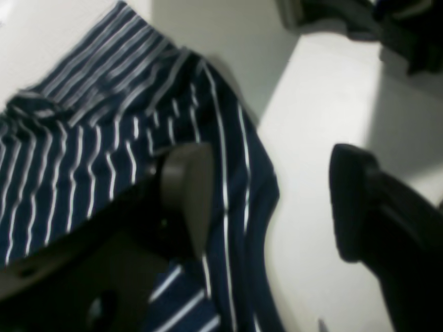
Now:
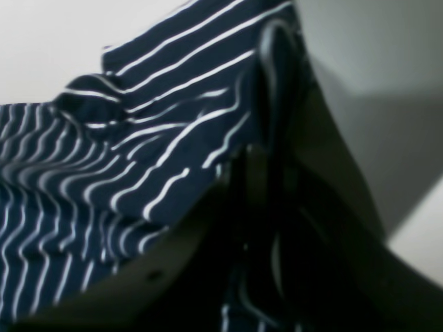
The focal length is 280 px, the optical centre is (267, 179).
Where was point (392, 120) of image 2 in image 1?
[236, 95]
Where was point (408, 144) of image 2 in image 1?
[246, 104]
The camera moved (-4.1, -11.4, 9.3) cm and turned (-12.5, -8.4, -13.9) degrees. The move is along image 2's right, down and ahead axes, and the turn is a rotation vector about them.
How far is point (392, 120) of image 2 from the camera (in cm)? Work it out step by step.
Match in image 1: (236, 95)
Lens distortion: small
Corrected for the turn = (236, 95) rotated by (12.5, 8.4, 13.9) degrees = (307, 23)
Parallax in y = 23 - 120 = -97 px
Pixels from centre = 23 - 179 = -156 px
Depth = (focal length * move down - pixels from centre * move ahead) / parallax = (280 * (-11.4) - (-156) * 9.3) / (-97) = (-3192 - (-1450.8)) / (-97) = -1741.2 / (-97) = 18.0 cm
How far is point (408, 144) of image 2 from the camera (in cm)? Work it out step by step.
Match in image 1: (246, 104)
Lens distortion: small
Corrected for the turn = (246, 104) rotated by (12.5, 8.4, 13.9) degrees = (315, 35)
Parallax in y = 35 - 144 = -109 px
Pixels from centre = 35 - 179 = -144 px
Depth = (focal length * move down - pixels from centre * move ahead) / parallax = (280 * (-11.4) - (-144) * 9.3) / (-109) = (-3192 - (-1339.2)) / (-109) = -1852.8 / (-109) = 17.0 cm
